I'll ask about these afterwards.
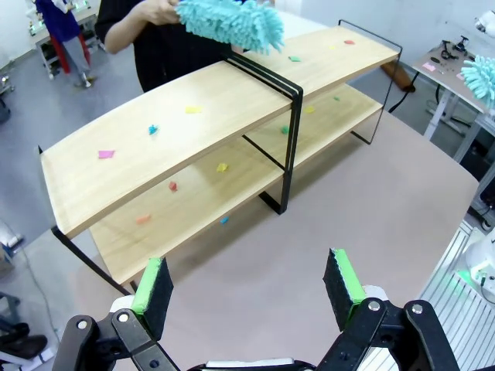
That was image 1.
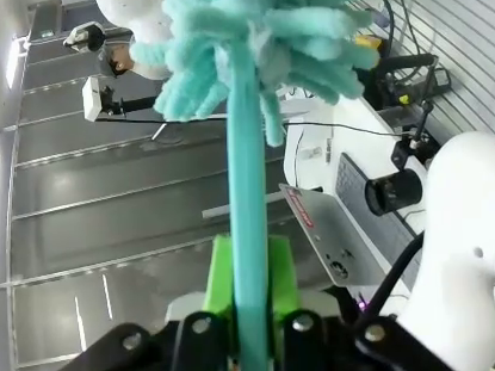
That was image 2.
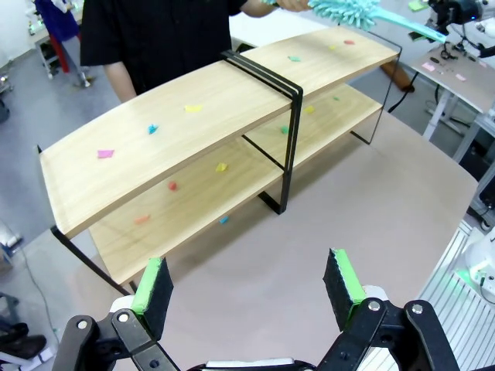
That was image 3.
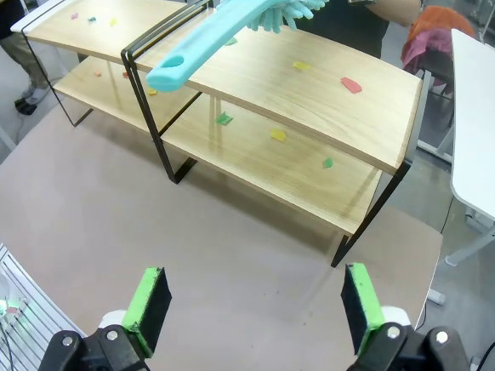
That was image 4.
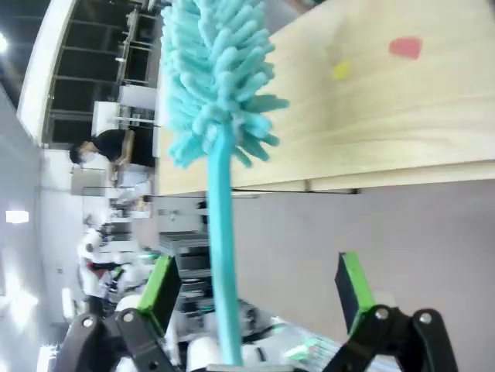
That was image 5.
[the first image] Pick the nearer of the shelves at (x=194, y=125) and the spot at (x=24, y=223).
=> the shelves at (x=194, y=125)
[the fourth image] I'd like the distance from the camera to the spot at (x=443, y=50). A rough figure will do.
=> ~150 cm
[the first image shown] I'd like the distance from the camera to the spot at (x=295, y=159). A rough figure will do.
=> ~61 cm
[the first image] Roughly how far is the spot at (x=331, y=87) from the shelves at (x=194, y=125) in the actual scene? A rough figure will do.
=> ~27 cm
